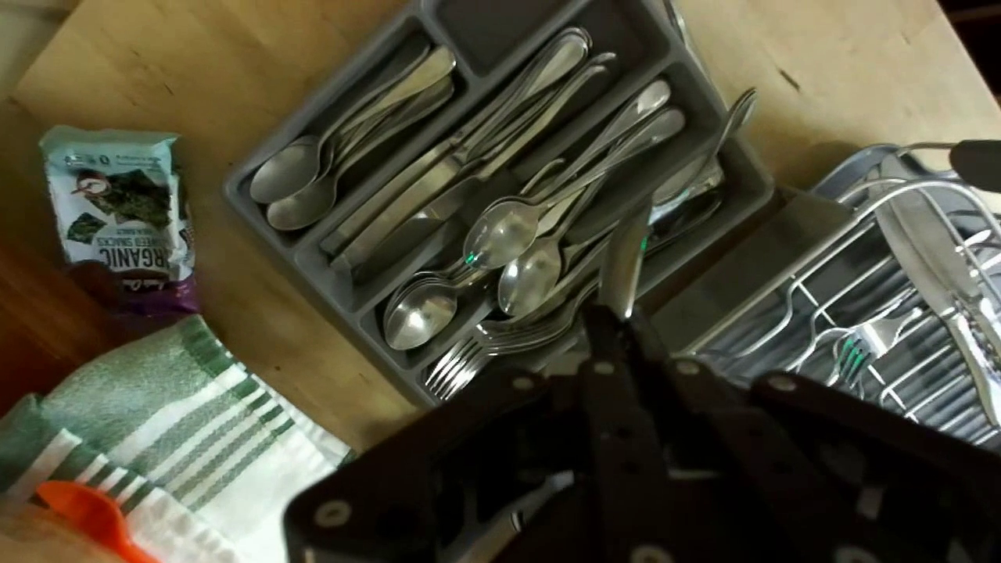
Quick one: depth of the striped towel? Give it in m.
=> 0.332 m
Whats the length of the snack bag
Give it in m.
=> 0.135 m
